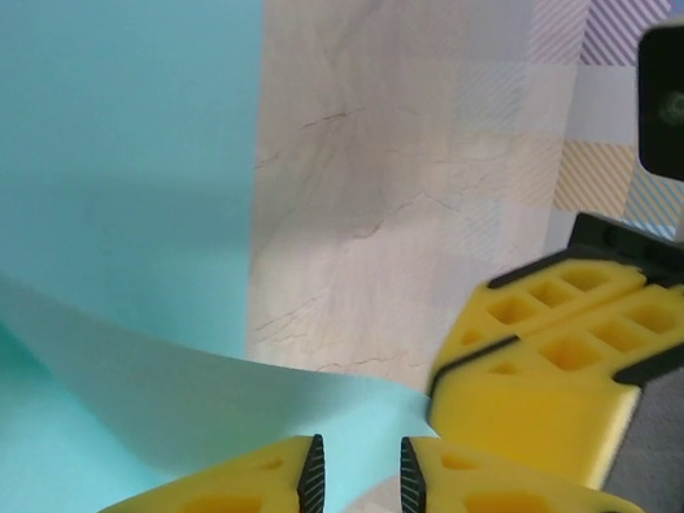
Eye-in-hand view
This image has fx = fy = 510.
**Estimate depth: pixel (127, 414). Use cm.**
roughly 11 cm

**how far away is pixel (219, 212) from the camera in this shot
Use cm.**
roughly 13 cm

**What's the depth to pixel (499, 225)? Use cm.**
roughly 39 cm

**Where along the depth axis is pixel (133, 248), counting from the camera? Use cm.**
roughly 11 cm

**What is the depth value of pixel (495, 347)? Use cm.**
roughly 11 cm

**What's the z-distance of pixel (547, 94) from the camera? Use cm.**
roughly 44 cm

